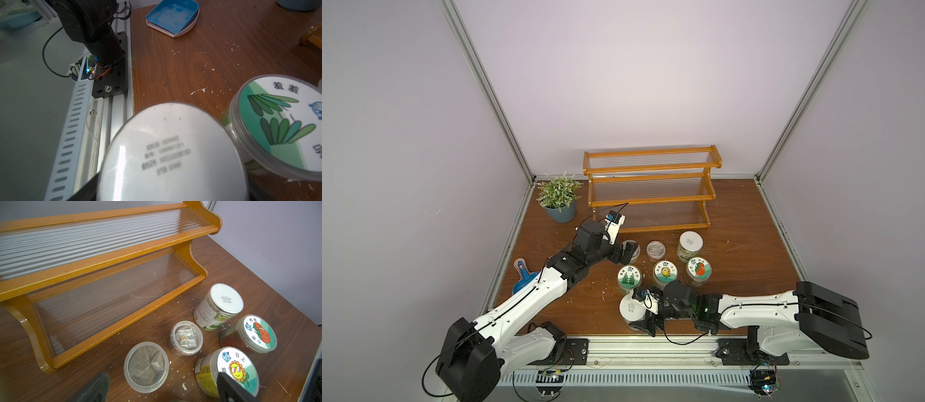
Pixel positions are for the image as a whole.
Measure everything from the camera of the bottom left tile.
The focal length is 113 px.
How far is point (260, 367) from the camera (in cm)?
30.7
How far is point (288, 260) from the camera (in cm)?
46.6
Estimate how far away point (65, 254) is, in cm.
16.8
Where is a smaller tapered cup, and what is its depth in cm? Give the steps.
Location: (185, 338)
Edges: (169, 338), (202, 338)
Apparent size = 202 − 169 = 33 px
Physical size ≈ 7.2 cm
Distance = focal length × physical size ÷ apparent size = 113 × 7.2 ÷ 33 = 24.7 cm
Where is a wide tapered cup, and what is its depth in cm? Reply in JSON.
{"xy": [146, 366], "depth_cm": 20.1}
